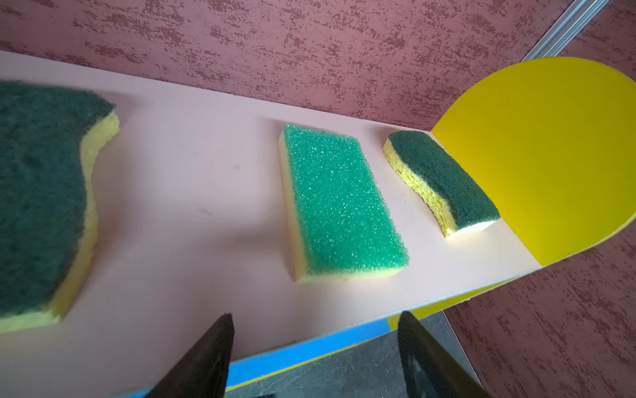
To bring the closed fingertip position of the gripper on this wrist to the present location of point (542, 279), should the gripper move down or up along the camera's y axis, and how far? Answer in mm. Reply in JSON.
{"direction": "down", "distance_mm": 118}

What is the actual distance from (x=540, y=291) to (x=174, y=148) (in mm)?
725

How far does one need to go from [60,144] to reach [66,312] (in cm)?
6.8

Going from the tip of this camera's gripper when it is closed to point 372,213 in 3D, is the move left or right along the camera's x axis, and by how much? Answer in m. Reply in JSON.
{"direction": "right", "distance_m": 0.039}

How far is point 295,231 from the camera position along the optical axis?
0.133m

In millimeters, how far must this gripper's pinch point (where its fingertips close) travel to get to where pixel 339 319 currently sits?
33

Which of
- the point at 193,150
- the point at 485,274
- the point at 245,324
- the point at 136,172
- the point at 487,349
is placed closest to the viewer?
the point at 245,324

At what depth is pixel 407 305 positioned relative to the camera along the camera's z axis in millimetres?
142

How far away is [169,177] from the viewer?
0.137 metres

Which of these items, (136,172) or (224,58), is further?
(224,58)

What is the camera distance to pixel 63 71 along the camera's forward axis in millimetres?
157

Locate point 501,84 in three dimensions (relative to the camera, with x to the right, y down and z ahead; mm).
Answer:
(211, -120, 254)

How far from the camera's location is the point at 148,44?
0.300 m

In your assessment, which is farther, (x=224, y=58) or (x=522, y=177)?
(x=224, y=58)

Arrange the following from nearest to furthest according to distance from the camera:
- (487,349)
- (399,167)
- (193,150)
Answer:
(193,150) < (399,167) < (487,349)

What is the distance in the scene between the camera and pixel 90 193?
0.347ft

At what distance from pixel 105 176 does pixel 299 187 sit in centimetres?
10.8

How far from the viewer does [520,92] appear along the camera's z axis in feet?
0.782

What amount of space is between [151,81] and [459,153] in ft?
1.134

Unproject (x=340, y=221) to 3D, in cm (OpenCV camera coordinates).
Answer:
(1.5, 1.4, 13.8)

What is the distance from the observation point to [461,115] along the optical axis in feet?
0.965

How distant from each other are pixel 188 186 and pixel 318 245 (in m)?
0.087

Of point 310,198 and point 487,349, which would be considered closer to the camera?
point 310,198

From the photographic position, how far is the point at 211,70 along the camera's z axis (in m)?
0.342

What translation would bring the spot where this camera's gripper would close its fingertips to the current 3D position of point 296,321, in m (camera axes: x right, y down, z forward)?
(-0.009, 0.008, 0.019)

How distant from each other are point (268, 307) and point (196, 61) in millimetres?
355

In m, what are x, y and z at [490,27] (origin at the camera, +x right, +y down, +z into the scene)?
(0.329, -0.298, 0.419)
